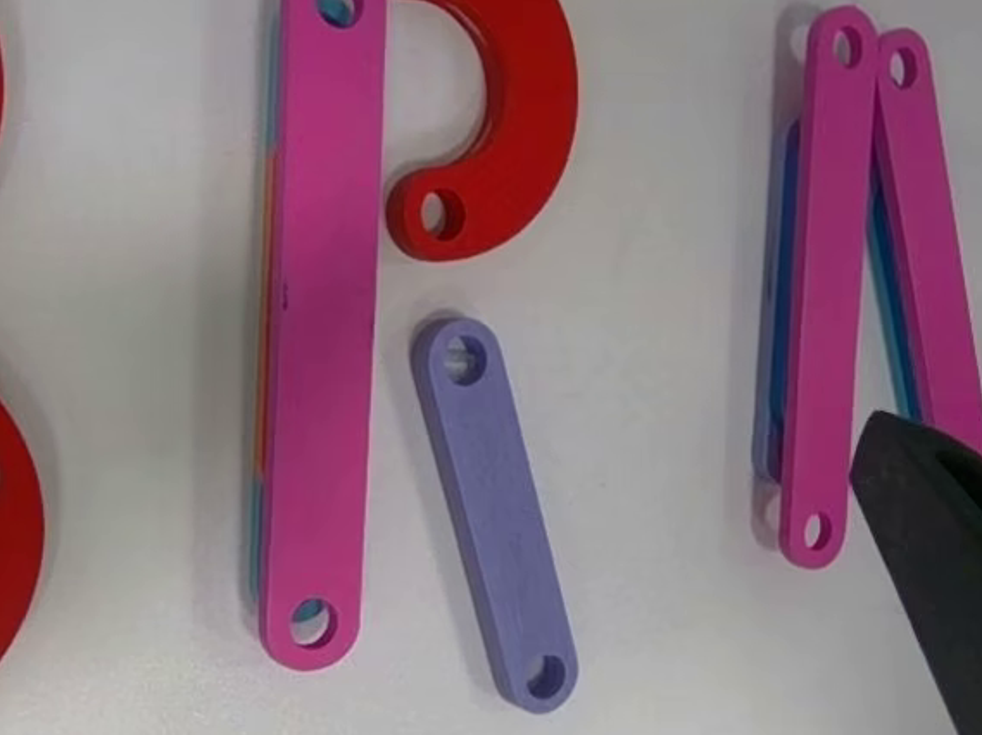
Is pulling the purple plastic bar at (459, 363) to the right in the photo a way to move it away from the long pink bar at (912, 147)?
no
If a marble started at the long pink bar at (912, 147) and rolled straight toward the left edge of the photo, would it cross the photo's centre line?
yes
If you pan a magnifier upward starting at the photo's bottom edge, which of the purple plastic bar at (459, 363) or the long pink bar at (912, 147) does it pass over first?
the purple plastic bar
